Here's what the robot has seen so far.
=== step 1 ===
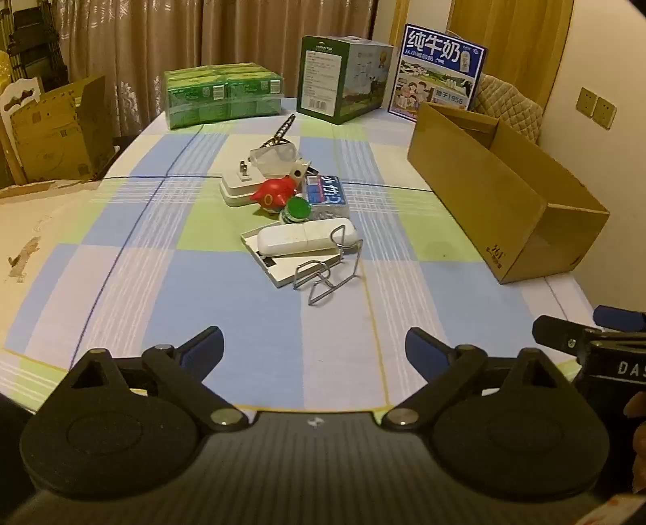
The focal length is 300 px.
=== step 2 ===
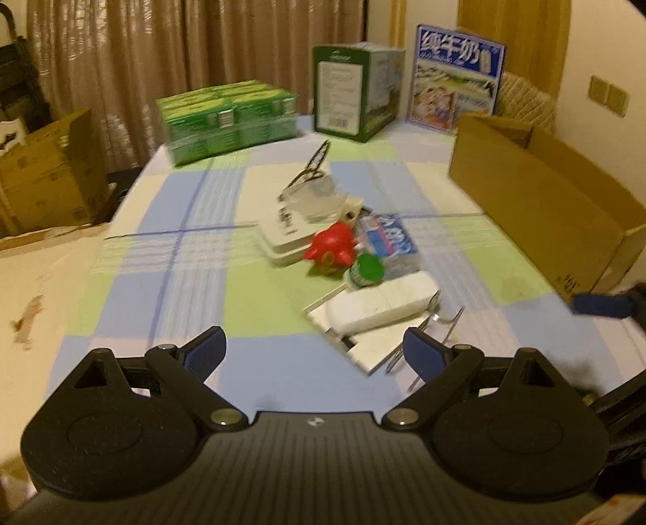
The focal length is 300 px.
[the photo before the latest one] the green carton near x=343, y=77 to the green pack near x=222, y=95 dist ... 26.6cm
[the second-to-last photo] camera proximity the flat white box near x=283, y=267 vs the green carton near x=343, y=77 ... the flat white box
